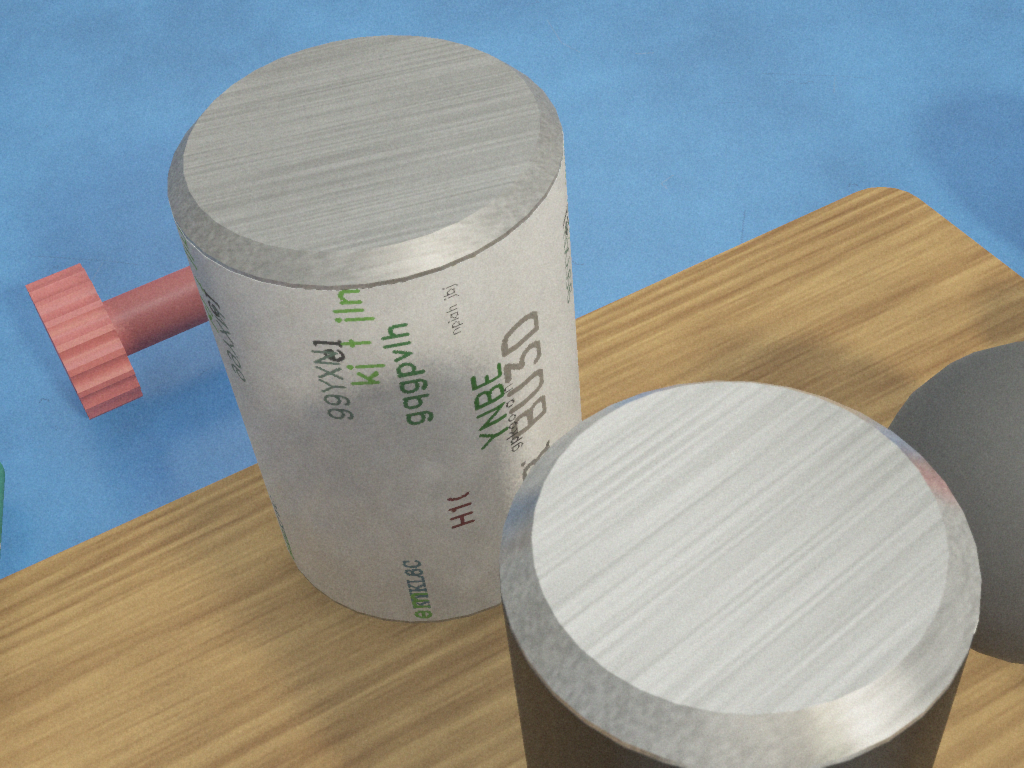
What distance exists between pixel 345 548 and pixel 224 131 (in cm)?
9.0

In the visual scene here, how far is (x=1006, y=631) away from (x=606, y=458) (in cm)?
13.2

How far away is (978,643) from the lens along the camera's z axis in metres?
0.258

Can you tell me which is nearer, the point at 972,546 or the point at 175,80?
the point at 972,546

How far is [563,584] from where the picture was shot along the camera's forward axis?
0.466ft

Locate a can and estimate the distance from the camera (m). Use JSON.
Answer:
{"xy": [388, 306], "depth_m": 0.224}

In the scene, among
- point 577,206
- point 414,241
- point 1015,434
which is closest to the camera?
point 414,241

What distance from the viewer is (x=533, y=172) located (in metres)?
0.233

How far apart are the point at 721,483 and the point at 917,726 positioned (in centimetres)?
3.3

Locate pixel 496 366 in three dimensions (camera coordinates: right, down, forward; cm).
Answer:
(-0.3, -0.3, 24.5)

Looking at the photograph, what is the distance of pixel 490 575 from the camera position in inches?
11.28

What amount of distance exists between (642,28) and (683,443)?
334mm

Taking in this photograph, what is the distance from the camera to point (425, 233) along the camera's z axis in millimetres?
222

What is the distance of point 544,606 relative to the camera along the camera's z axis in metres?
0.141

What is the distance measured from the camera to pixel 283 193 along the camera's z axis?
0.232 m

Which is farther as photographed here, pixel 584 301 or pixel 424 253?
pixel 584 301

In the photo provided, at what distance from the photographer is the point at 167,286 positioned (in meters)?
0.346

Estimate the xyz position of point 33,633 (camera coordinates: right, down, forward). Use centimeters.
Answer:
(-11.1, 5.8, 30.6)
